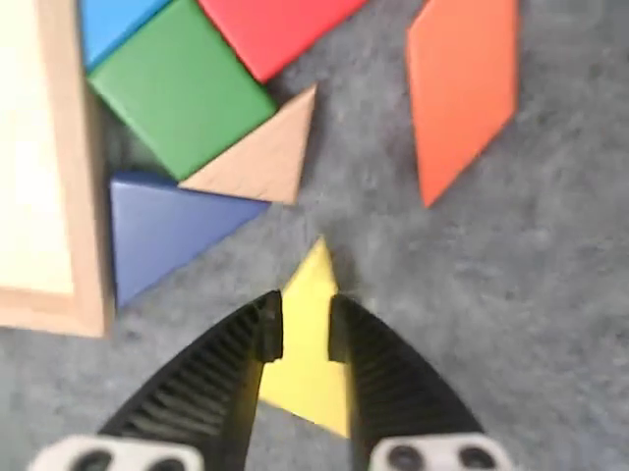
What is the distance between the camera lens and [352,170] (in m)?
0.137

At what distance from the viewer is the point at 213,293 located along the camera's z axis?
0.525ft

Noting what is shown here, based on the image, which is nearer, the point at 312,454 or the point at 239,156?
the point at 239,156

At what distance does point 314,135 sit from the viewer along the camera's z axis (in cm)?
13.3

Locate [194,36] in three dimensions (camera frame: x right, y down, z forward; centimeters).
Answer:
(-3.0, -5.0, 11.6)

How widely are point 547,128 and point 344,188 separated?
0.061 meters

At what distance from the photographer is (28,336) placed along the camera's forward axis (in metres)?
0.172

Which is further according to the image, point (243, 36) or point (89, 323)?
point (89, 323)

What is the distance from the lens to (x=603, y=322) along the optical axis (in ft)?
0.522

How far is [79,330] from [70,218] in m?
0.044

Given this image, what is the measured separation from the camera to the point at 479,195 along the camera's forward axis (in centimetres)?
13.9

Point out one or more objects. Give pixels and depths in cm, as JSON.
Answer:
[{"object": "yellow triangle", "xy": [316, 276], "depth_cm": 15.0}, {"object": "red triangle", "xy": [270, 29], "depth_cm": 11.6}]

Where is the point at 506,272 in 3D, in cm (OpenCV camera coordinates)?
(6.6, 1.4, 15.1)

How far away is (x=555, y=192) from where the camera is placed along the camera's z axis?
0.452ft

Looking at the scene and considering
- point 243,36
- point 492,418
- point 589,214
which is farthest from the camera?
point 492,418

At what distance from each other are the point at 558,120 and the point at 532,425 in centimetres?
12.6

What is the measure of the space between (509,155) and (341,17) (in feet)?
0.208

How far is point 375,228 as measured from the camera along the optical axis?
0.146m
